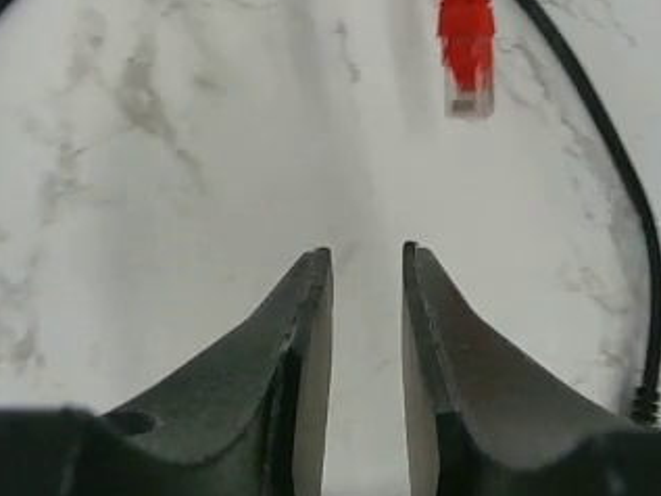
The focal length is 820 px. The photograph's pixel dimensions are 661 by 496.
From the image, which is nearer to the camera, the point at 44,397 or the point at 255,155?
the point at 44,397

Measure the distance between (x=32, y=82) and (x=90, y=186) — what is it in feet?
0.12

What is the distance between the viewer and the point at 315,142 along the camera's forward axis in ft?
0.89

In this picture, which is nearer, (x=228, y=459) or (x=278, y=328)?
(x=228, y=459)

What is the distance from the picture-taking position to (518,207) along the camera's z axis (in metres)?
0.29

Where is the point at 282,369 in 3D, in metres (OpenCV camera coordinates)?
(-0.005, 0.014, 0.098)

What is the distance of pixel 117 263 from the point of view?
245 mm

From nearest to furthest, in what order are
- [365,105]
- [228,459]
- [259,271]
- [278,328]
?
[228,459] < [278,328] < [259,271] < [365,105]

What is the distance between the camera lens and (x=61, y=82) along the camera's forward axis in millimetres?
247

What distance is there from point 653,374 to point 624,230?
0.06m

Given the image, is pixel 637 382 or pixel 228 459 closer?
pixel 228 459

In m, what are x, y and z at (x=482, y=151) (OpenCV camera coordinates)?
(0.055, -0.035, 0.293)

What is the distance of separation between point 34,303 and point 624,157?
0.21 metres

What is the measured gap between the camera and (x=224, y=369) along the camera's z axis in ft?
0.31

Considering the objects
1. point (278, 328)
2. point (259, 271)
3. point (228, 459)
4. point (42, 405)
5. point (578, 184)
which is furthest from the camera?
point (578, 184)

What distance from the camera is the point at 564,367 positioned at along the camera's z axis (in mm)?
289

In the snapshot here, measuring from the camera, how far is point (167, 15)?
0.26 metres

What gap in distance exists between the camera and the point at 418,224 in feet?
0.92

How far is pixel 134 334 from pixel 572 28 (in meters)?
0.20

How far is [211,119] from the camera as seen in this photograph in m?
0.26

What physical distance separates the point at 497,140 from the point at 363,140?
0.173 ft

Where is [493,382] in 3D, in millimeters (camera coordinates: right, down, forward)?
(18, 15, 90)
